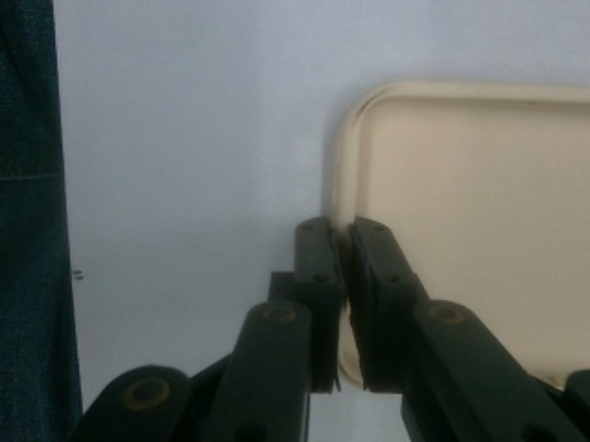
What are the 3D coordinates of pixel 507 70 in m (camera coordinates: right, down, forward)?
(0.055, -0.039, 0.103)

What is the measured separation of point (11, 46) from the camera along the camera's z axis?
6.11 inches

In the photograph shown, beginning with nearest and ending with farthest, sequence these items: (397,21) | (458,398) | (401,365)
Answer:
(458,398), (401,365), (397,21)

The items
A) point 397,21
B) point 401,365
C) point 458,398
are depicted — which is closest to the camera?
point 458,398

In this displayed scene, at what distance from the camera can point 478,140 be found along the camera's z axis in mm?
106

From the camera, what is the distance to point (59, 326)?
0.554 ft

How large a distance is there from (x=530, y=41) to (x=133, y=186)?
4.36 inches

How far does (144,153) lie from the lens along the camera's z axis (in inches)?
4.23

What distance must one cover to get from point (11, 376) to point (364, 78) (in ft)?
0.57

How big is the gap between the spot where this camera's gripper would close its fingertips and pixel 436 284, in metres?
0.03

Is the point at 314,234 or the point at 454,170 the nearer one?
the point at 314,234

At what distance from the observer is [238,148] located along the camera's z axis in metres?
0.11

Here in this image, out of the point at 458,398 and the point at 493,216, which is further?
the point at 493,216

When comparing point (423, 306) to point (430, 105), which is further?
point (430, 105)

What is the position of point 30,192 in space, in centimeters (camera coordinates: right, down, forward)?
(-11.0, -1.2, 16.7)

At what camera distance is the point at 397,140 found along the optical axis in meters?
0.11

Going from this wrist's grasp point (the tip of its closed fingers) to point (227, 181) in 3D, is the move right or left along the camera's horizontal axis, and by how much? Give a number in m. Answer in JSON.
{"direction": "left", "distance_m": 0.029}

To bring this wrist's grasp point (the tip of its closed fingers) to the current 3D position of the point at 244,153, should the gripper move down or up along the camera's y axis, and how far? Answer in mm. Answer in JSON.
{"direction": "up", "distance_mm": 24}

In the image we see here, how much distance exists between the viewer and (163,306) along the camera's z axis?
4.52 inches

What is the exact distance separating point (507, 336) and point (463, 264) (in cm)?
2.6

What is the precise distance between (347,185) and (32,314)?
14.4cm

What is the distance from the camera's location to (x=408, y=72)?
0.338 feet

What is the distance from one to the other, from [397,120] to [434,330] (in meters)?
0.06

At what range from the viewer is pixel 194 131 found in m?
0.11

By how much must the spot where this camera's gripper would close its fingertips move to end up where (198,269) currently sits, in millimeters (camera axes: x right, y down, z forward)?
(-38, 7, 1)

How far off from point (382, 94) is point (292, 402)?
80 mm

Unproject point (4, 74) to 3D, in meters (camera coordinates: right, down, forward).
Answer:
(-0.113, -0.057, 0.156)
